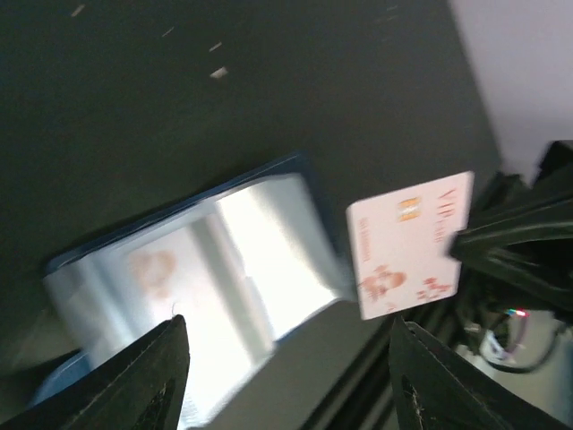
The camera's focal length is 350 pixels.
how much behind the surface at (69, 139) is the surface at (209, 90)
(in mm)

55mm

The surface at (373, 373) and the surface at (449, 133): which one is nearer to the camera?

the surface at (373, 373)

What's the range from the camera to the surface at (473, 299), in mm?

396mm

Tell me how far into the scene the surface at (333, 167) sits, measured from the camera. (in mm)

281mm

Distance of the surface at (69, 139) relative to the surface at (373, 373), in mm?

261mm

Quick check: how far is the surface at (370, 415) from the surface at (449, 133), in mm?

348mm

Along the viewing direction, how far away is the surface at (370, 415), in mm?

263mm

